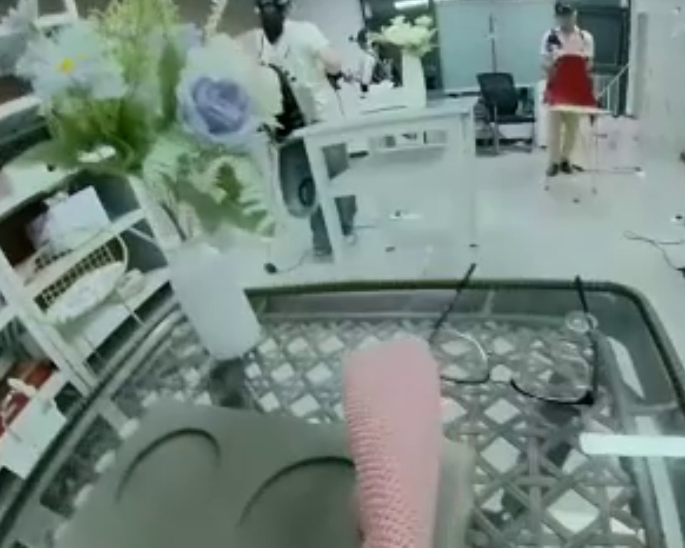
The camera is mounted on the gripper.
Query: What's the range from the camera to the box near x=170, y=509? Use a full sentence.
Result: From the viewpoint of this photo, the box near x=170, y=509 is 173mm away.
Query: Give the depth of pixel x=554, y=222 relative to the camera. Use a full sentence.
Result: Judging by eye, pixel x=554, y=222 is 2110mm from the camera.
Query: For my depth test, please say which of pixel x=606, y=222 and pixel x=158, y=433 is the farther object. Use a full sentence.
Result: From the camera's viewpoint, the farther of pixel x=606, y=222 and pixel x=158, y=433 is pixel x=606, y=222.
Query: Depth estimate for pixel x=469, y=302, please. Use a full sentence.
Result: Seen from the camera, pixel x=469, y=302 lies at a depth of 355mm.
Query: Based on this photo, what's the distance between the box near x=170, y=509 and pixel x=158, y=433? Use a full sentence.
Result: The distance separating the box near x=170, y=509 and pixel x=158, y=433 is roughly 66mm.
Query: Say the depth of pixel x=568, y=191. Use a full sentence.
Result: Relative to the camera, pixel x=568, y=191 sits at a depth of 2602mm.
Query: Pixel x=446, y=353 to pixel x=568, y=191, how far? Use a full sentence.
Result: Going straight from pixel x=446, y=353 to pixel x=568, y=191 covers 2963mm.
